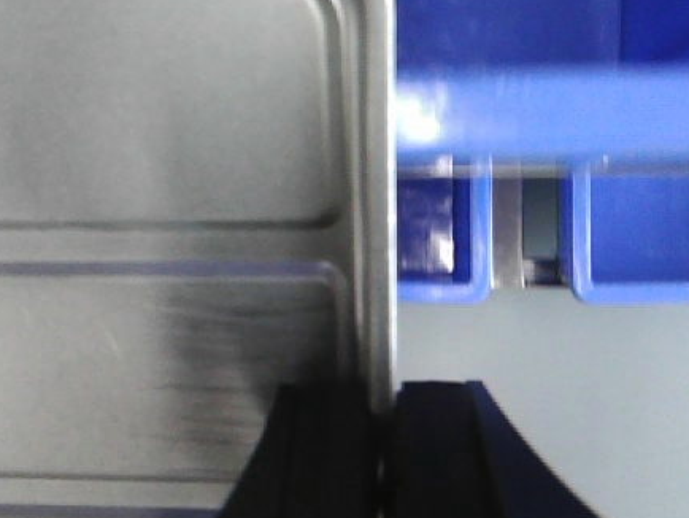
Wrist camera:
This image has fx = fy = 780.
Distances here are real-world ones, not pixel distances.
Question: Tell me the distance between the spot at pixel x=502, y=469 and the spot at pixel x=391, y=297. Tell me briefly.
Answer: Estimated: 4 cm.

Question: What's the depth of the spot at pixel x=113, y=2 in this frame? Answer in a sentence.
Answer: The depth is 12 cm.

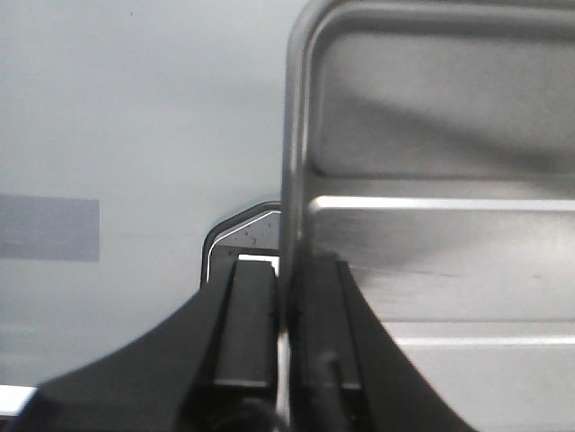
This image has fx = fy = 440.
Question: Tell me the distance between the spot at pixel x=510, y=267 and the spot at pixel x=297, y=124. Tell me briefly.
Answer: Estimated: 9 cm.

Question: What's the depth of the spot at pixel x=510, y=267 in this frame? Answer in a sentence.
Answer: The depth is 16 cm.

